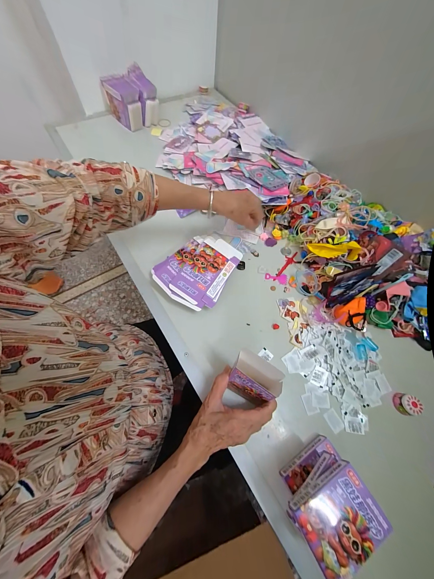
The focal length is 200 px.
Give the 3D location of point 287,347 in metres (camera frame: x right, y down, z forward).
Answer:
(0.138, 0.111, 0.392)

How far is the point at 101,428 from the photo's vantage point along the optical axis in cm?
24.5

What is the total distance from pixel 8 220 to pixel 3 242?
2.2cm

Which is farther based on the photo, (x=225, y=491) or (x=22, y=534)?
(x=225, y=491)

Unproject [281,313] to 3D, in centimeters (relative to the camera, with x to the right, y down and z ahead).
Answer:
(13.5, 5.0, 42.1)

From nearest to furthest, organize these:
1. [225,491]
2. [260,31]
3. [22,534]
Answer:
1. [22,534]
2. [260,31]
3. [225,491]

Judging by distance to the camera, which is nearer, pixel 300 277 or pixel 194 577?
pixel 194 577

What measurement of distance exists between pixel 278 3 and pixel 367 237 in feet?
1.305

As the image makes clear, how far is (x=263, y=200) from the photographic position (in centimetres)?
48.9

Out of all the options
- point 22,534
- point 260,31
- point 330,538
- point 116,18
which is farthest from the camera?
point 116,18

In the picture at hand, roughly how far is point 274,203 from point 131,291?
0.889 meters

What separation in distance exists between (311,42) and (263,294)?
1.442ft

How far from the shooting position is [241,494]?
2.391 ft

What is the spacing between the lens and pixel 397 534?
35.0 cm

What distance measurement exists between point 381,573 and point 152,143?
1.087 m

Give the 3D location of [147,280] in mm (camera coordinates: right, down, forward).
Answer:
(-151, -19, 439)

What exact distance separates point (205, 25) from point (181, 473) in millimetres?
952

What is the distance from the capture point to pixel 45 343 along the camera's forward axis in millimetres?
197

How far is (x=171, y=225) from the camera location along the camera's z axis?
0.497m

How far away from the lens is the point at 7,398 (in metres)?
0.162

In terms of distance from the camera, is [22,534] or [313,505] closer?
[22,534]

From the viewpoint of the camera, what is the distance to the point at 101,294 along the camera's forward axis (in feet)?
3.557

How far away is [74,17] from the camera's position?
569 millimetres
